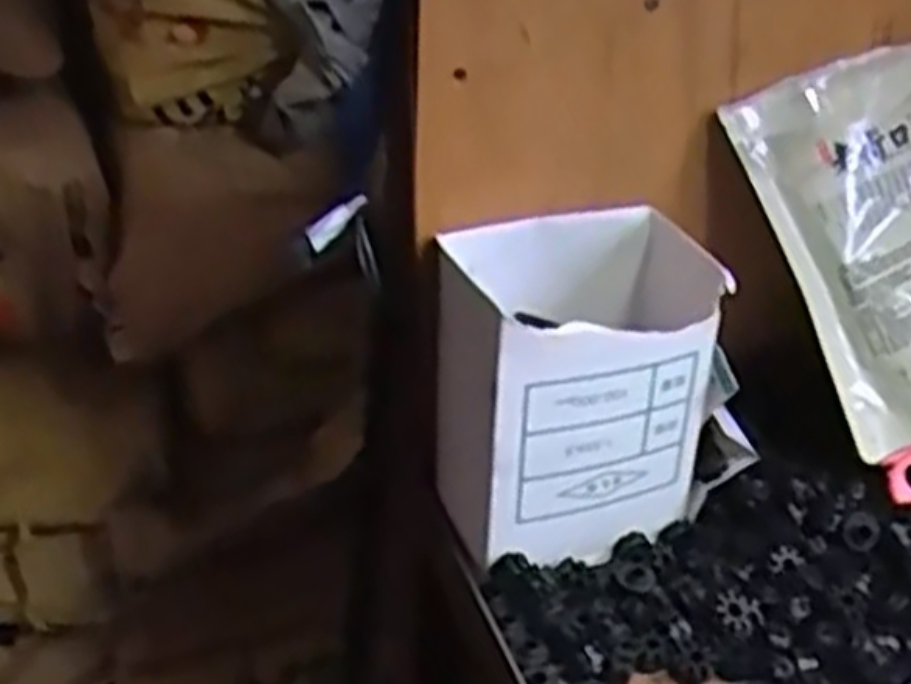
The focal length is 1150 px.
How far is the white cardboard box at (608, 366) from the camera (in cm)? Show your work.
Endpoints: (591, 210), (589, 561)
Physical span ≈ 17.7 cm
Apparent span = √((591 − 589)² + (561 − 210)²) = 351 px
Distance from the camera = focal length × physical span ÷ apparent span = 1150 × 17.7 ÷ 351 = 58.0 cm
